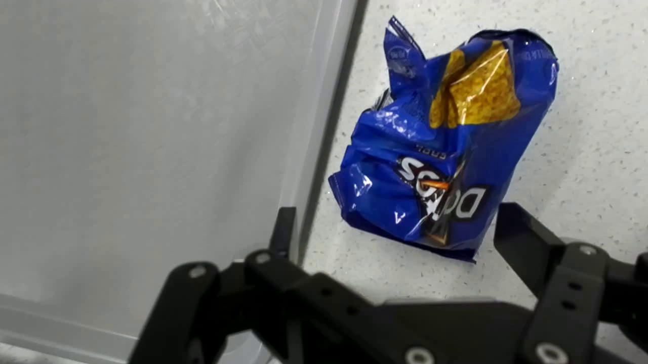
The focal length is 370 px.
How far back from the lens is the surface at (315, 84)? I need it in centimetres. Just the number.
22.7
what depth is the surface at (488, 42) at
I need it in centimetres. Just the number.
17.2
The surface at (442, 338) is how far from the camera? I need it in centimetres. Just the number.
8.2
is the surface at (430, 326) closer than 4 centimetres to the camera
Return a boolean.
False
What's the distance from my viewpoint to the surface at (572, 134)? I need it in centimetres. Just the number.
23.5
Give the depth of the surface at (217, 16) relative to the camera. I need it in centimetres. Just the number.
22.5
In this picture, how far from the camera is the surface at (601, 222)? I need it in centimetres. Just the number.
25.0
